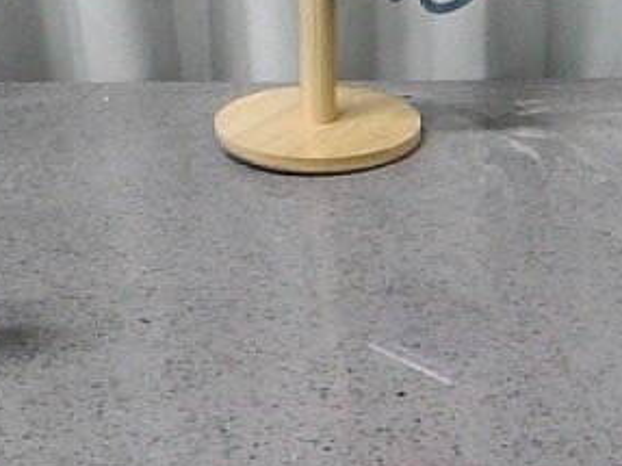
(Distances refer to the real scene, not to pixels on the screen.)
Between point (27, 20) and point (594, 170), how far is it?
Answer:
44.4cm.
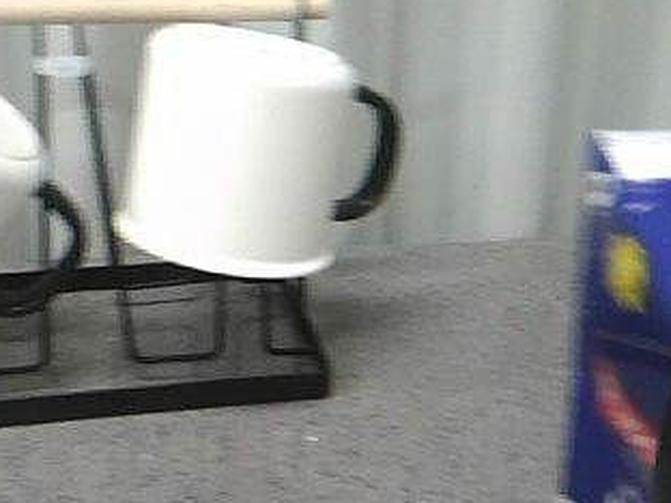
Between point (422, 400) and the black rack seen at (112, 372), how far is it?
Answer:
14.8cm.
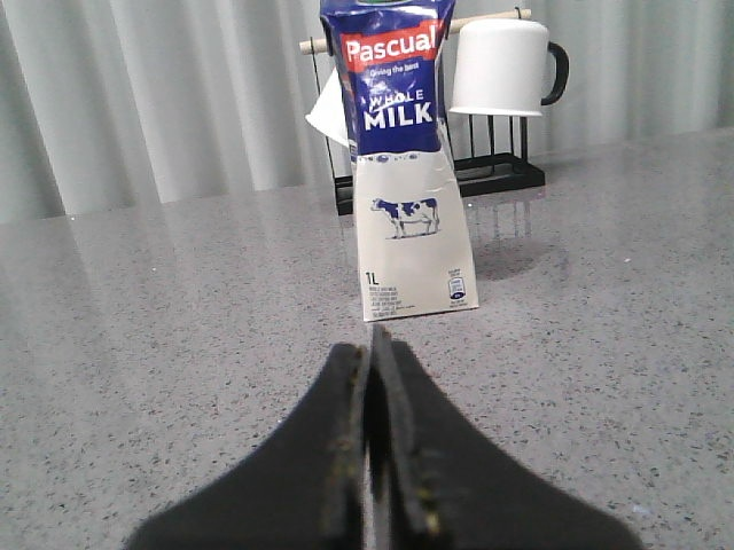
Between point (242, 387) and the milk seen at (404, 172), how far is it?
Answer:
14.9cm.
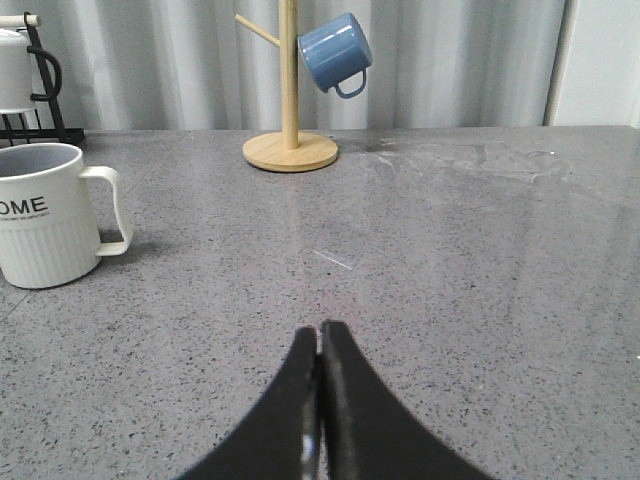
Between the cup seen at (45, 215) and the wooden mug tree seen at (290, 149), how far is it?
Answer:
34.0cm.
